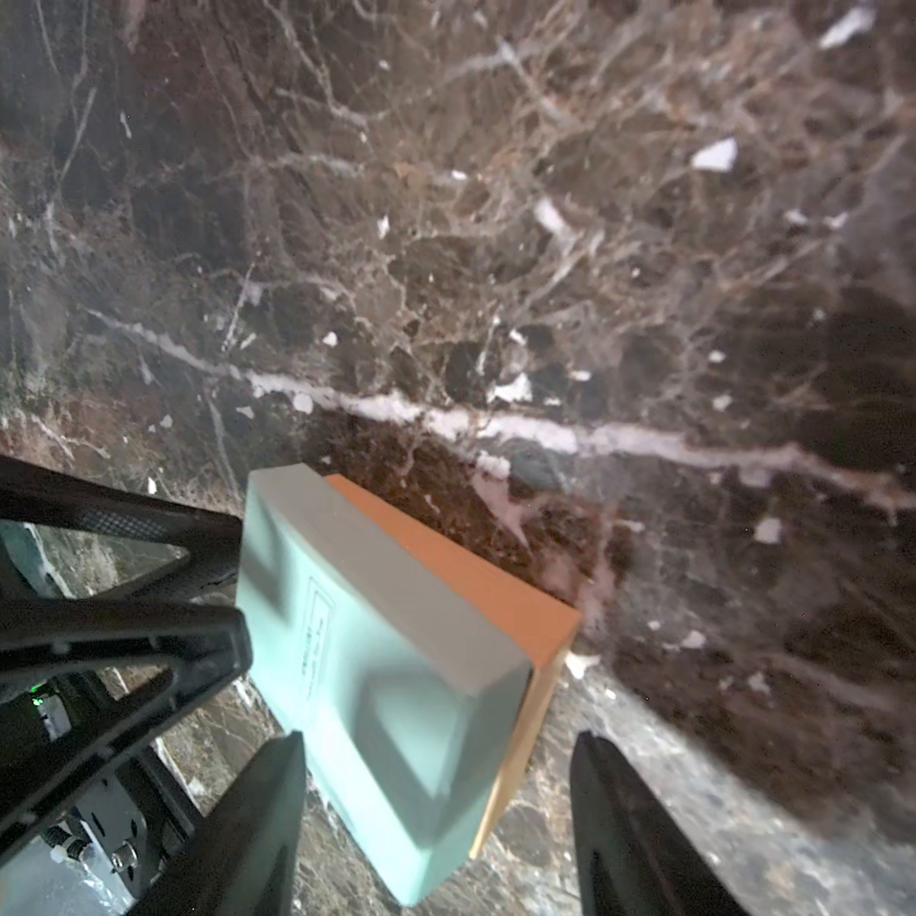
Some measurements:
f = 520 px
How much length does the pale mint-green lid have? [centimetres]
8.6 centimetres
